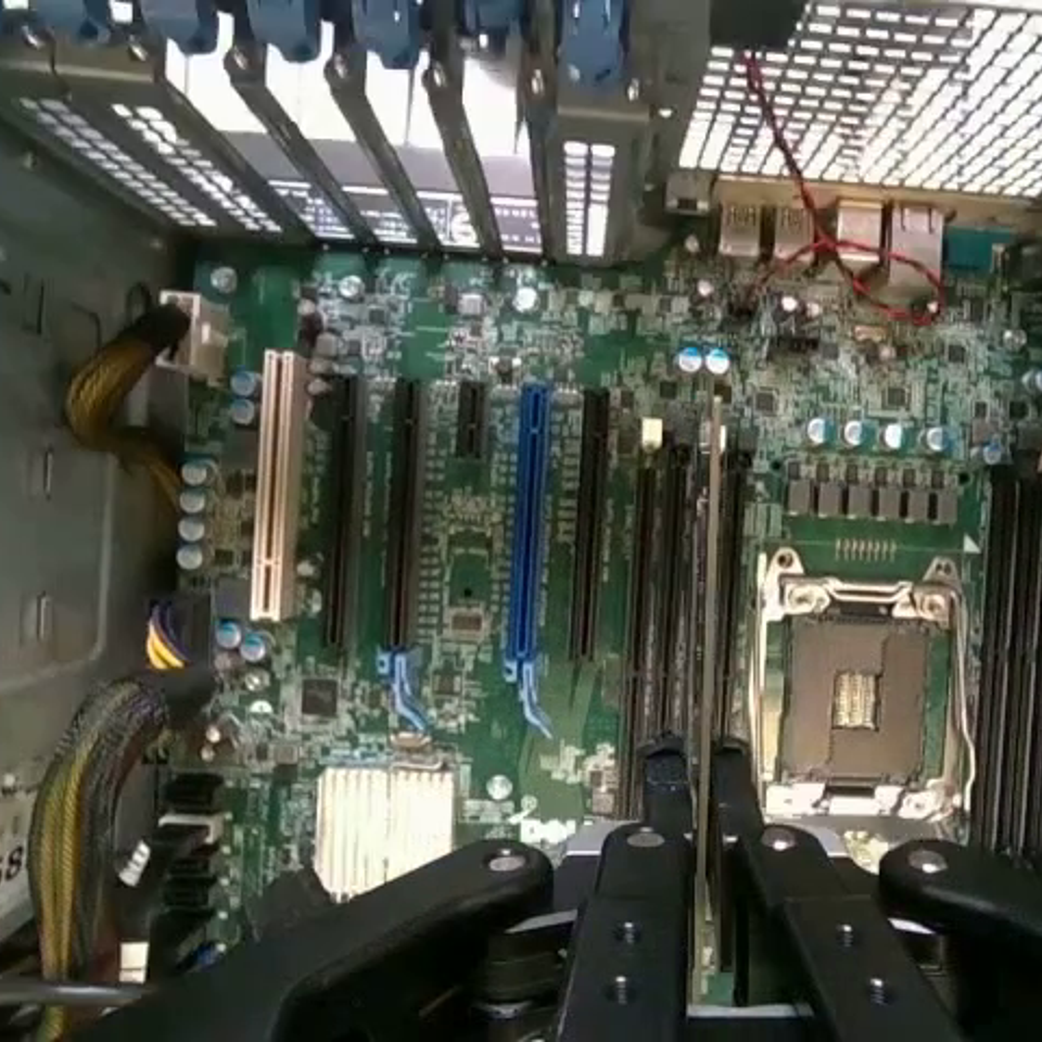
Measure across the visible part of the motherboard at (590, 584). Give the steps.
Actual size ≈ 27.0 cm
Endpoints: (179, 597), (984, 573)
Size in the image = √((984 - 179)² + (597 - 573)²) = 805 px
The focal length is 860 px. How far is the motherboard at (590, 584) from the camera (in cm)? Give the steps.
Distance from the camera = focal length × actual size / size in the image = 860 × 27.0 / 805 = 28.8 cm
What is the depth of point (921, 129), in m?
0.219
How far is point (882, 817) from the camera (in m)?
0.295
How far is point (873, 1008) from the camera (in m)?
0.073
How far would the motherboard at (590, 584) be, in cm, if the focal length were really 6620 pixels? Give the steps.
Distance from the camera = focal length × actual size / size in the image = 6620 × 27.0 / 805 = 222.0 cm
